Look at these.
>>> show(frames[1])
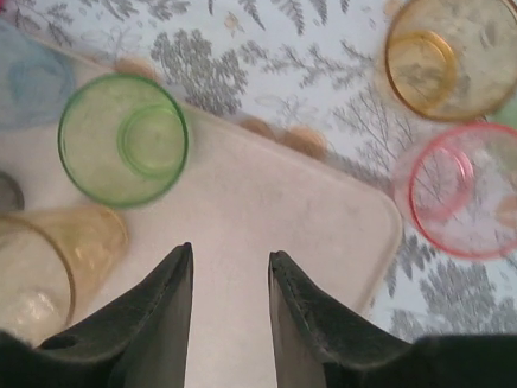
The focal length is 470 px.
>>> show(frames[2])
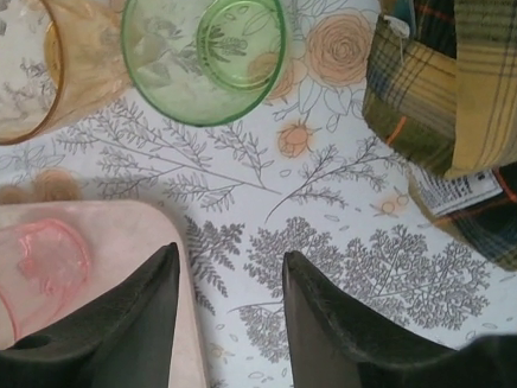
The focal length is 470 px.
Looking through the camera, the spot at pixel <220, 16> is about 26.7 cm away.
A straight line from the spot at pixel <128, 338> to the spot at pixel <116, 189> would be 24.6 cm long.
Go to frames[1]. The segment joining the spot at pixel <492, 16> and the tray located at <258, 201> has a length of 20.7 cm.
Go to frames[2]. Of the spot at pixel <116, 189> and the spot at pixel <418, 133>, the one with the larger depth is the spot at pixel <116, 189>.
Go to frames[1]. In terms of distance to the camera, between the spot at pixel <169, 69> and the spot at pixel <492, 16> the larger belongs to the spot at pixel <169, 69>.
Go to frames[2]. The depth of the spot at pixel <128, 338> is 7.8 cm.
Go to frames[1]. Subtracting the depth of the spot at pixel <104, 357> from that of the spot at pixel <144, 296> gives 4.1 cm.
